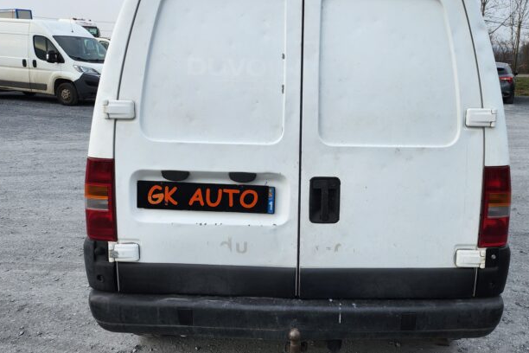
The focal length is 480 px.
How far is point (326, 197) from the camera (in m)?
1.881
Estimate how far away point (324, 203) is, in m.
1.881
